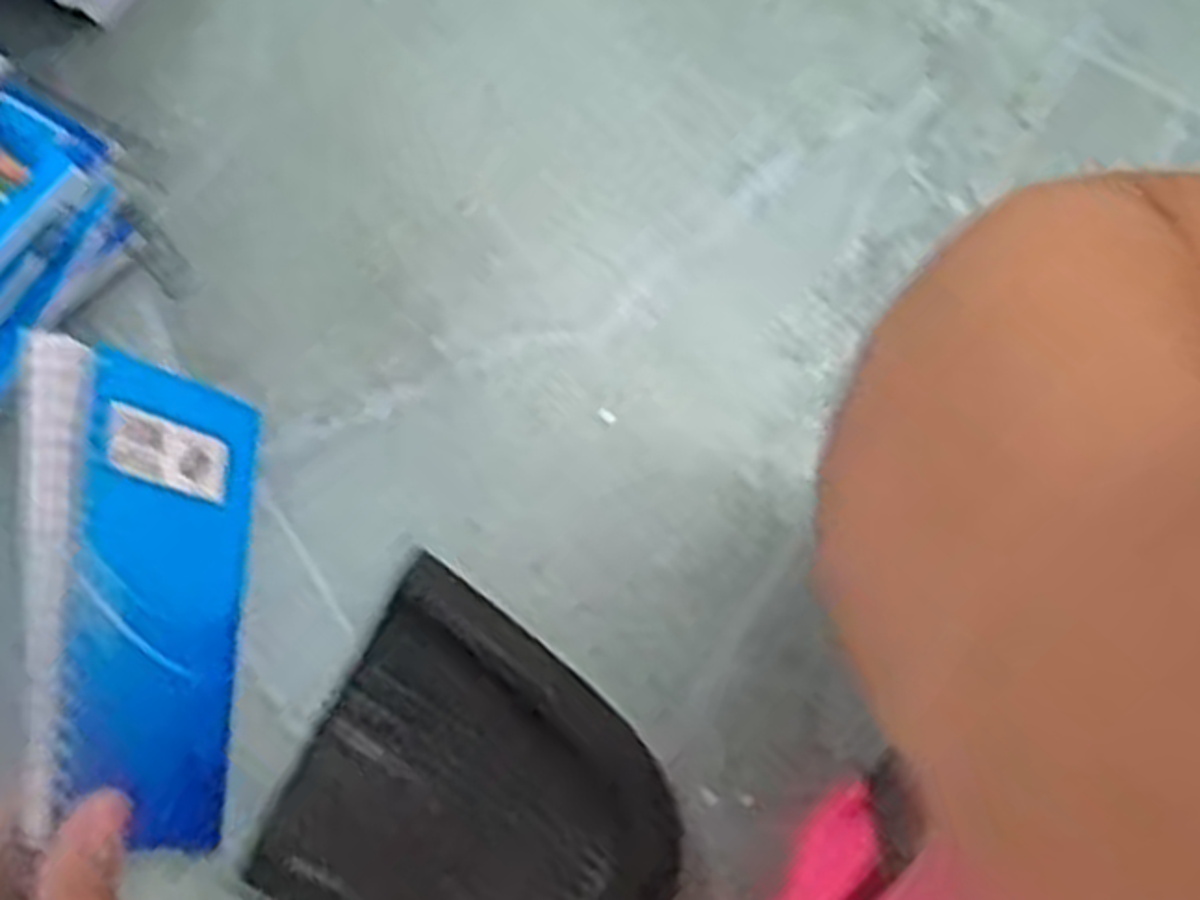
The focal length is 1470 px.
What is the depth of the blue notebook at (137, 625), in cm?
41.0
